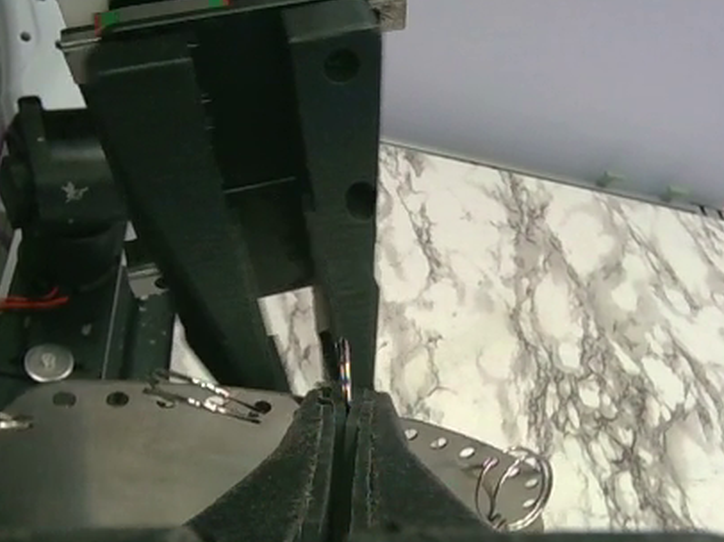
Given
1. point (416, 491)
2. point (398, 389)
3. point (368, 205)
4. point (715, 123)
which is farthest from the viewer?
point (715, 123)

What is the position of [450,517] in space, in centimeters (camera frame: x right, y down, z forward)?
(1.0, 2.8, 7.8)

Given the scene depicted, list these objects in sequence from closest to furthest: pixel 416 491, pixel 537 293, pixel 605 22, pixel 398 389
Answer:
pixel 416 491 → pixel 398 389 → pixel 537 293 → pixel 605 22

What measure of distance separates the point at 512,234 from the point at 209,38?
0.601m

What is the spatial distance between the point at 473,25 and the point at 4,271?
49.9 cm

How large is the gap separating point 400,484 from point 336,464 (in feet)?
0.046

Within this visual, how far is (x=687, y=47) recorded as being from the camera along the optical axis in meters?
0.765

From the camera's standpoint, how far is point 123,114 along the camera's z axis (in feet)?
0.485

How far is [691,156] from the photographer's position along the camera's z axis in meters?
0.883

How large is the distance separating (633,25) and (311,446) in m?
0.757

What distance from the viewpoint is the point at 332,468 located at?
0.098 m

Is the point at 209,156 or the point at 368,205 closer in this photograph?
the point at 209,156

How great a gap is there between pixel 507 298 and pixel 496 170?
0.634ft

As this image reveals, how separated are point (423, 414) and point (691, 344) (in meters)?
0.333

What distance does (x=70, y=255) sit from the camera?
48.2 centimetres

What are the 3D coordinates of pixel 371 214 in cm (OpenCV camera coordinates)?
(0.3, -1.4, 17.5)

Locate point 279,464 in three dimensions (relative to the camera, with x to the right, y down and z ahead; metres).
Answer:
(-0.012, 0.028, 0.099)

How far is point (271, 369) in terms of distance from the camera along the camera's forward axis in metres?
0.173

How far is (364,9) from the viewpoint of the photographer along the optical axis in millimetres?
157

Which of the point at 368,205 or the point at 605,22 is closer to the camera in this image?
the point at 368,205

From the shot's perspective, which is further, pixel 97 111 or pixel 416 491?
pixel 97 111

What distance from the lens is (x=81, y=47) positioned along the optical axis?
0.153 metres

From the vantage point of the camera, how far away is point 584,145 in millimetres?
856
